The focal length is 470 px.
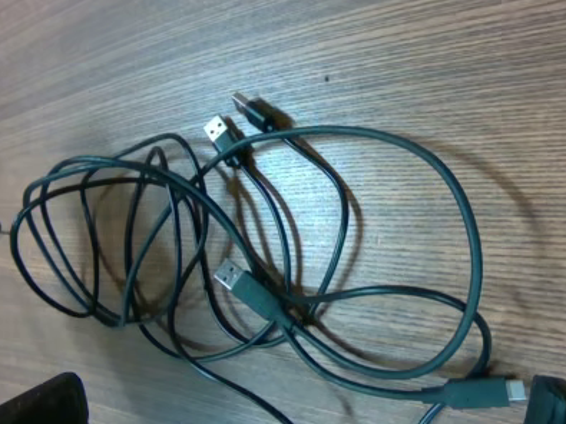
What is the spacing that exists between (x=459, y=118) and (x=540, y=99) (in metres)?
0.032

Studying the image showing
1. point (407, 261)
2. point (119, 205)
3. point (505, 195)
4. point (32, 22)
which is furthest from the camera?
point (32, 22)

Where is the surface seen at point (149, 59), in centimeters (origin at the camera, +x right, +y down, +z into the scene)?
(-8.6, -9.9, 31.1)

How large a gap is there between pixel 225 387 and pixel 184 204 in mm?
112

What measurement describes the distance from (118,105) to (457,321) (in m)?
0.260

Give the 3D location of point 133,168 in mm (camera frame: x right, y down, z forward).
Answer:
(-88, -26, 286)

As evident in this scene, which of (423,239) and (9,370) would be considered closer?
(423,239)

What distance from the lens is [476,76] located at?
19.3 centimetres

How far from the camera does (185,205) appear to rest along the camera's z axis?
0.946 feet

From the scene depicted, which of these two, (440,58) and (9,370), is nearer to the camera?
(440,58)

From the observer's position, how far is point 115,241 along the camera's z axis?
328 millimetres

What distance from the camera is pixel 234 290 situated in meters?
0.238

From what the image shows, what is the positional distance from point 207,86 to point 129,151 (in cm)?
7.6

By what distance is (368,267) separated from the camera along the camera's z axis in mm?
219

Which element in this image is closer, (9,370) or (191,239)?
(191,239)

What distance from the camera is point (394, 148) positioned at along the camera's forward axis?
214 mm

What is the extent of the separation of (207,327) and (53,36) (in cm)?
26.3

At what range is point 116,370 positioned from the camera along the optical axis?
12.77 inches

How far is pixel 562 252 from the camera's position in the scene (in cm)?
17.3

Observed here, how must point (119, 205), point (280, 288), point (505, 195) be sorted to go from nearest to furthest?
point (505, 195) < point (280, 288) < point (119, 205)

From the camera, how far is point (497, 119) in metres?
0.188

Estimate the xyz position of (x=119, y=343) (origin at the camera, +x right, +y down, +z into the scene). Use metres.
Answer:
(-0.112, 0.091, 0.324)

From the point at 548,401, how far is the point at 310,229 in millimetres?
160
